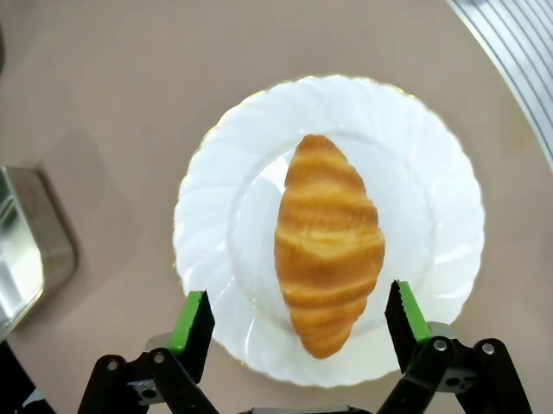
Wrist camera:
Q: please estimate depth for pixel (419, 348)
Use cm. Round it. Say it as you would aloud.
A: Nine centimetres
Q: How far does pixel (44, 365) lie from the point of view of this shot in cm? Round it. Say it as you would aloud.
A: Twenty-six centimetres
Q: Can you measure pixel (419, 348) to pixel (54, 210) in cm? Round it. Say it as you would aloud.
A: Twenty-nine centimetres
